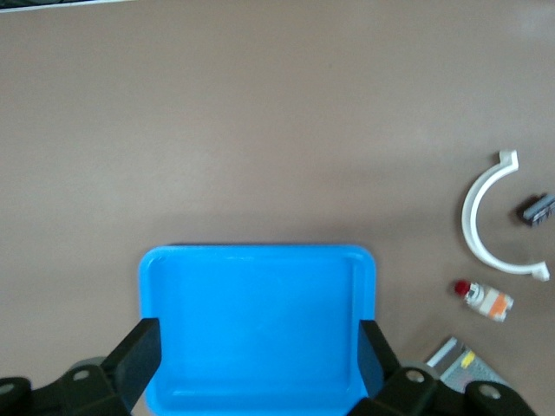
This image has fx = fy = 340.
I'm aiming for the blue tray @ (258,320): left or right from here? left
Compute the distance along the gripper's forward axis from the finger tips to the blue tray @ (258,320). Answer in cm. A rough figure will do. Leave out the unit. 33
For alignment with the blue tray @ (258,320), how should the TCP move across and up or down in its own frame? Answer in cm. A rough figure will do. left by 2, then down by 13
